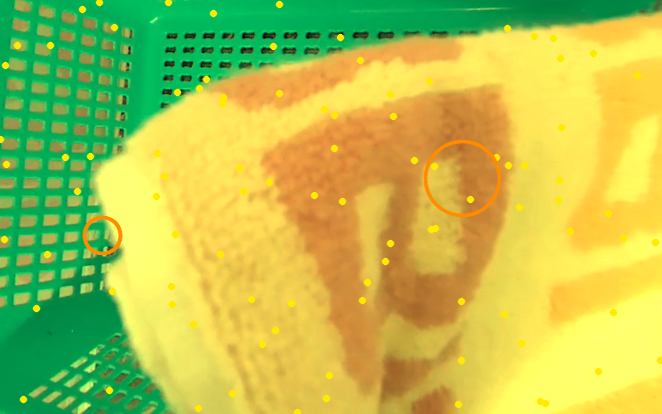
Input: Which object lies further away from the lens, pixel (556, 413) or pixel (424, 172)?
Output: Pixel (556, 413) is further.
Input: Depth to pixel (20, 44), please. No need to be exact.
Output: 29 centimetres from the camera.
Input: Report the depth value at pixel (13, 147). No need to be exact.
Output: 30 centimetres, roughly.
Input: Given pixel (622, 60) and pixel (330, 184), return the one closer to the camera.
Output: That would be pixel (330, 184).
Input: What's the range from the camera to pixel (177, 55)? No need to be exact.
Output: About 35 centimetres.
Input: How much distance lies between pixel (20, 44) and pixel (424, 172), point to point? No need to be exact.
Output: The distance is about 30 centimetres.
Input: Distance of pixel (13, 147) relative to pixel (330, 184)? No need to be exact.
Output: About 30 centimetres.
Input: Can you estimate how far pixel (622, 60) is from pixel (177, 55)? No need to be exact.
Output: About 31 centimetres apart.
